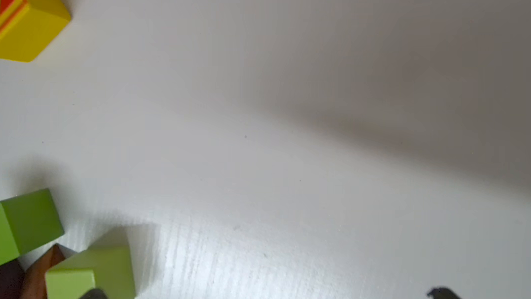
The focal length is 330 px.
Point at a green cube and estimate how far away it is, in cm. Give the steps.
Position in the image: (19, 224)
Endpoints: (0, 201), (24, 253)
Size in the image = √((24 − 0)² + (253 − 201)²) = 57 px
True size ≈ 2.9 cm
Distance from the camera = focal length × true size / size in the image = 330 × 2.9 / 57 = 16.8 cm
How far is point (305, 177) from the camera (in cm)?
17.7
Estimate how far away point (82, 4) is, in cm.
19.9
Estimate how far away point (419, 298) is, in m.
0.168
